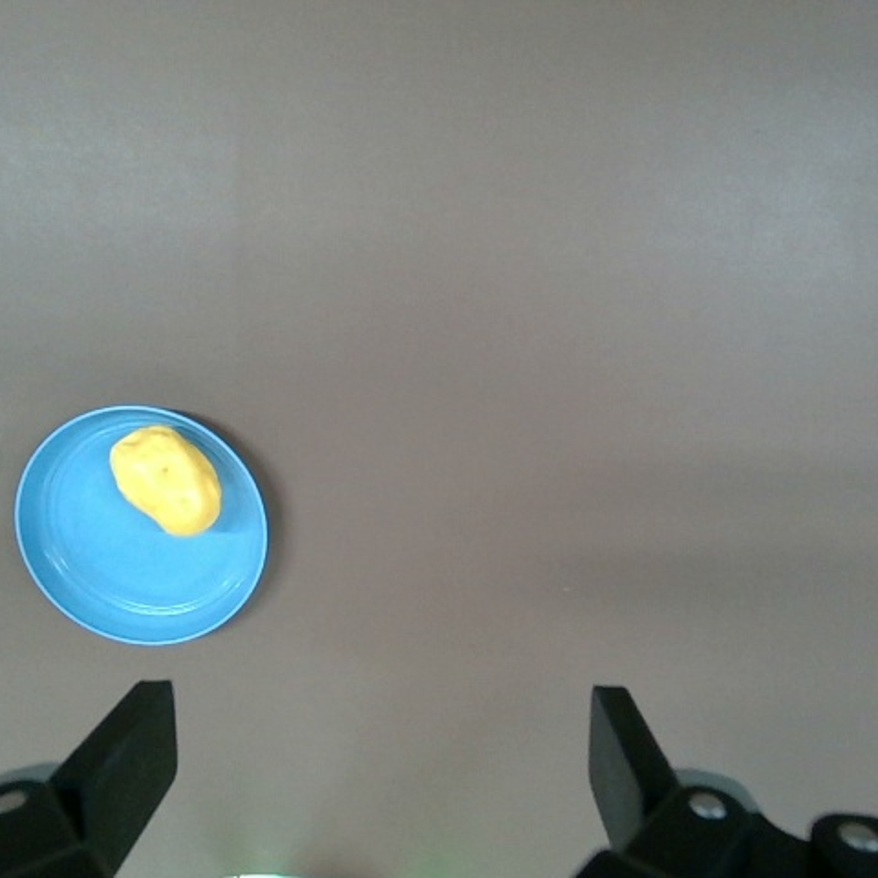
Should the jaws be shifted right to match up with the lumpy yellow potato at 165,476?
no
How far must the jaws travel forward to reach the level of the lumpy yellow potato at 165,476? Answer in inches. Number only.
14.1
